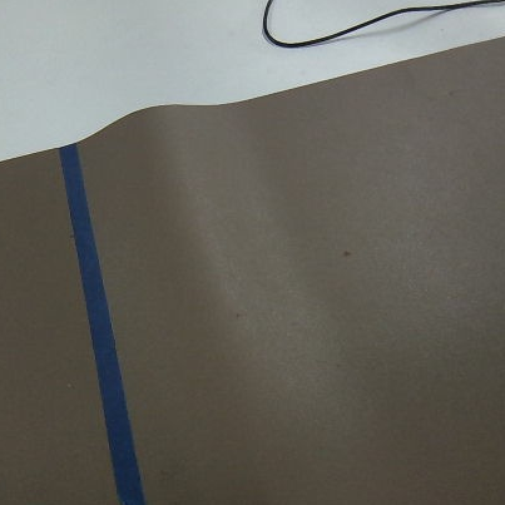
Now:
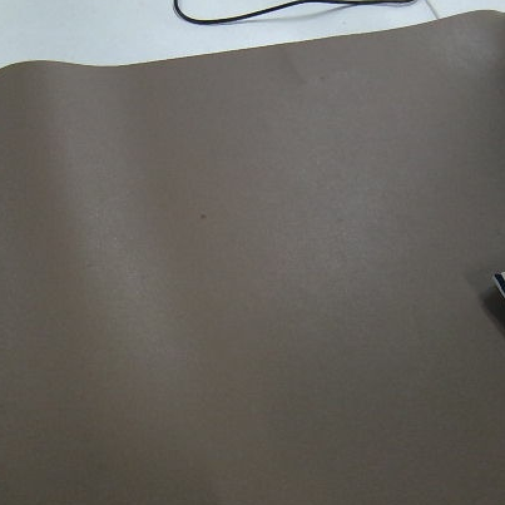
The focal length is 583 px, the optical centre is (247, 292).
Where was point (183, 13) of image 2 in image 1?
[274, 37]
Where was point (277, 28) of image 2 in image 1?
[373, 43]
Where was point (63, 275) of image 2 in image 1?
[210, 327]
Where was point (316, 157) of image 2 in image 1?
[459, 179]
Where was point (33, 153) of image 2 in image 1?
[163, 201]
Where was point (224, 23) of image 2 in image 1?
[318, 43]
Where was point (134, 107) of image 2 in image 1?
[259, 144]
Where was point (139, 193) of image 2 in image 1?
[276, 234]
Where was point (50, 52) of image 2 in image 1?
[148, 91]
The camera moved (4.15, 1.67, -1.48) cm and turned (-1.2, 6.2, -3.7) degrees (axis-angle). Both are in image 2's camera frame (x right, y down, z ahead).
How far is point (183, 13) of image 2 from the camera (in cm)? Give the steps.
Same point in image 1: (274, 37)
Lens distortion: small
Corrected for the turn = (274, 37) rotated by (1.2, -6.2, 3.7) degrees = (228, 23)
Disparity in x = 228 - 183 = 45 px
Pixels from centre = 228 - 247 = -19 px
Depth = (focal length · move right - pixels from centre · move ahead) / disparity = (583 · 4.15 - (-19) · (-1.48)) / 45 = (2419.45 - 28.12) / 45 = 2391.33 / 45 = 53.1 cm
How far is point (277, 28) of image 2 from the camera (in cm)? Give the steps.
Same point in image 1: (373, 43)
Lens distortion: small
Corrected for the turn = (373, 43) rotated by (1.2, -6.2, 3.7) degrees = (325, 40)
Disparity in x = 325 - 277 = 48 px
Pixels from centre = 325 - 247 = 78 px
Depth = (focal length · move right - pixels from centre · move ahead) / disparity = (583 · 4.15 - 78 · (-1.48)) / 48 = (2419.45 - (-115.44)) / 48 = 2534.89 / 48 = 52.8 cm
